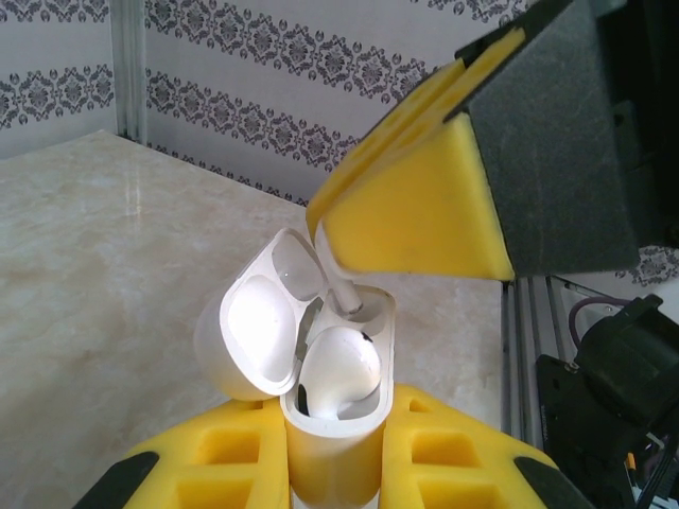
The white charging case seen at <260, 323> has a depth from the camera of 8.4 centimeters.
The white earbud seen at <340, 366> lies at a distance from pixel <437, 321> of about 44.4 centimeters.
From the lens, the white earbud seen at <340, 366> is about 7.5 centimeters away.
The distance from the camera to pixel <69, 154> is 62.8 centimeters.
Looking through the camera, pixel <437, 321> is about 49.7 centimeters away.
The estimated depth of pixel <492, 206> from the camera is 8.3 centimeters.
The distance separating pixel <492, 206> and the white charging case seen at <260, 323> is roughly 5.2 centimeters.
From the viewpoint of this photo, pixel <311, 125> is 67.5 centimeters away.
